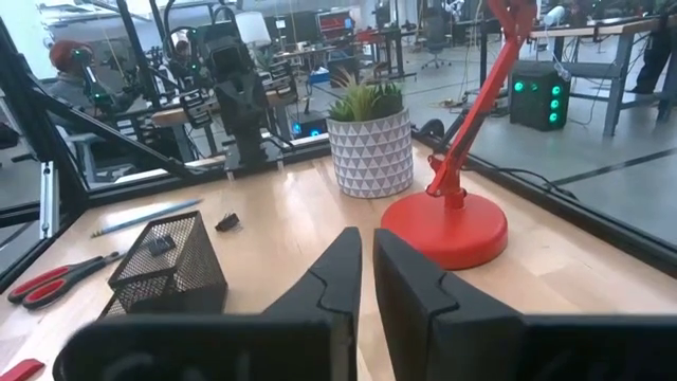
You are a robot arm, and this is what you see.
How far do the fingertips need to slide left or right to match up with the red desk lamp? 0.116m to the right
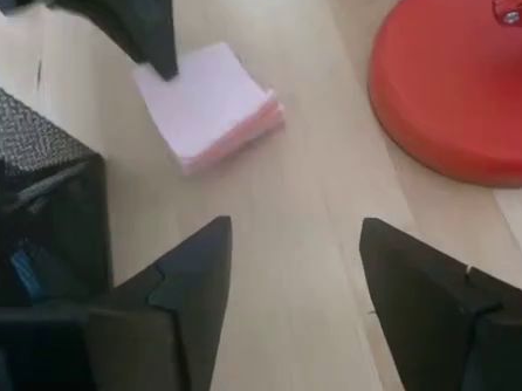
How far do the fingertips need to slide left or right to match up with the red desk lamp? 0.126m to the right
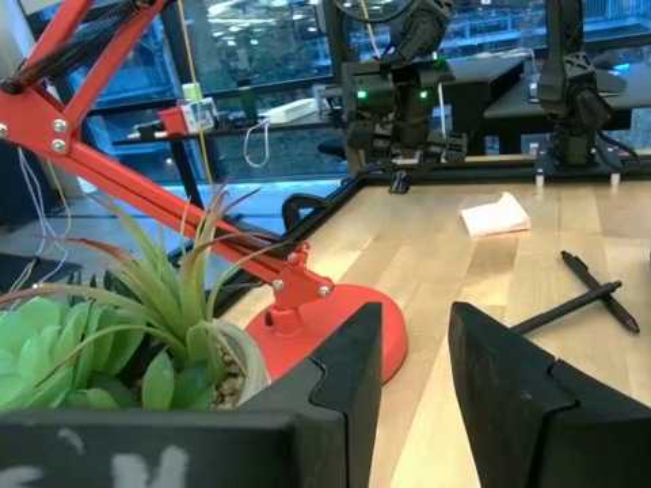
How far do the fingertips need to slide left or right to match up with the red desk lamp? 0.229m to the left
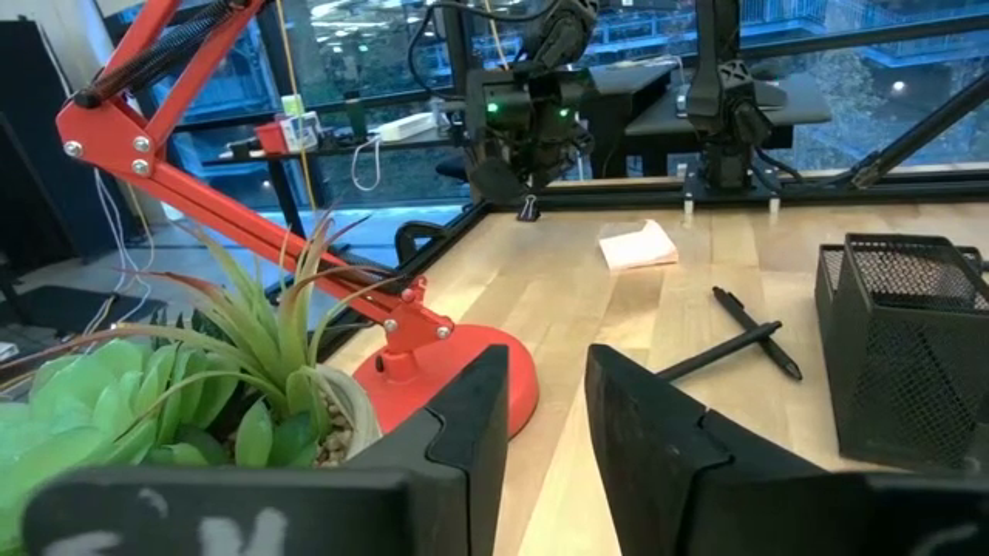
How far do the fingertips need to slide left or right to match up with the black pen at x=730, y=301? 0.201m to the right
